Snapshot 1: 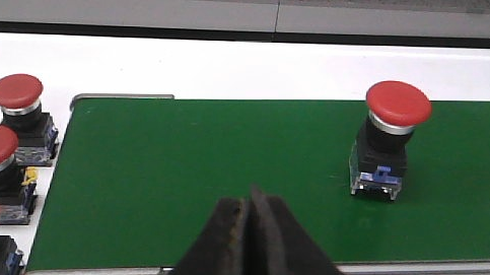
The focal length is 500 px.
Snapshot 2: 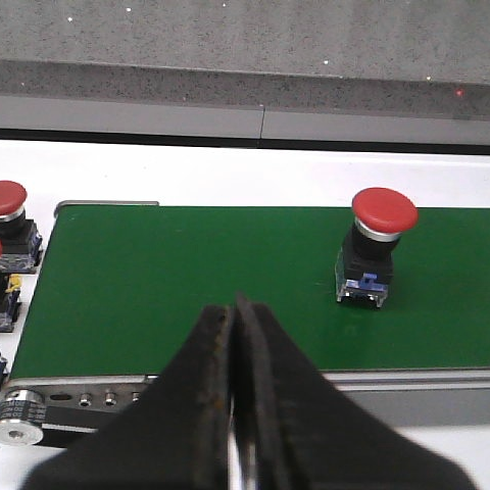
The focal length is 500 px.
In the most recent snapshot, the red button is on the right.
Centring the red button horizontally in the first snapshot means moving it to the left.
